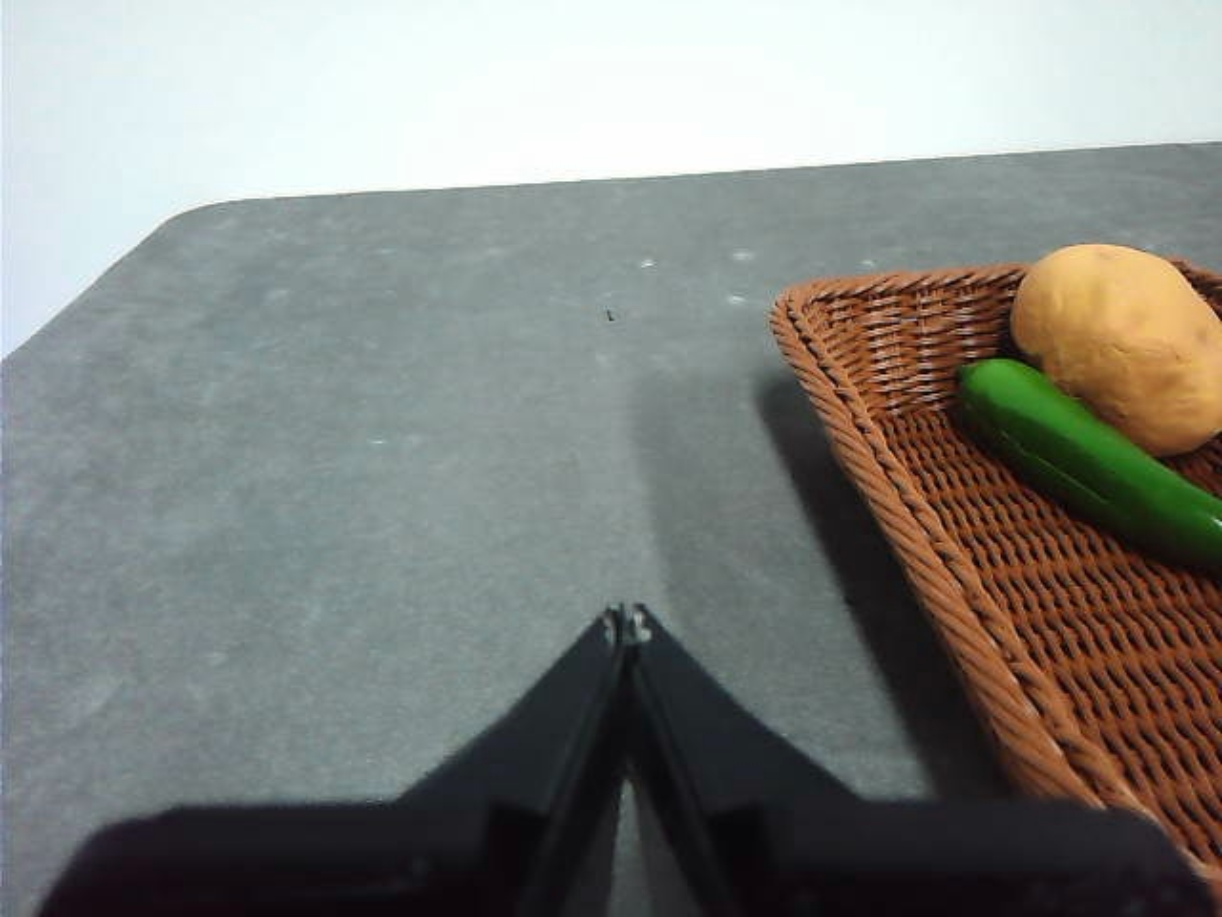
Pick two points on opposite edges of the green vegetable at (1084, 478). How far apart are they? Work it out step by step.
Real size ≈ 3.1 cm
Opposite edges: (1066, 505), (1118, 432)
Apparent size = √((1118 − 1066)² + (505 − 432)²) = 90 px
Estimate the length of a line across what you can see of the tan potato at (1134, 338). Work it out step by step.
Real size ≈ 6.1 cm
Opposite edges: (1087, 402), (1181, 275)
Apparent size = √((1181 − 1087)² + (402 − 275)²) = 158 px
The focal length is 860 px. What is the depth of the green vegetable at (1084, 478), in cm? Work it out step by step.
Depth = focal length × real size / apparent size = 860 × 3.1 / 90 = 29.6 cm
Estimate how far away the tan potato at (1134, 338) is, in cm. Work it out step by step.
Depth = focal length × real size / apparent size = 860 × 6.1 / 158 = 33.2 cm
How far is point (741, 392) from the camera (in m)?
0.427
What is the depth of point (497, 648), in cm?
28.7
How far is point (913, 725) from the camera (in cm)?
25.6
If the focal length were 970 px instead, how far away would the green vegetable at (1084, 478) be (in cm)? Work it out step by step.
Depth = focal length × real size / apparent size = 970 × 3.1 / 90 = 33.4 cm
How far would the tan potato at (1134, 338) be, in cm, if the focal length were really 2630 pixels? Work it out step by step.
Depth = focal length × real size / apparent size = 2630 × 6.1 / 158 = 101.5 cm
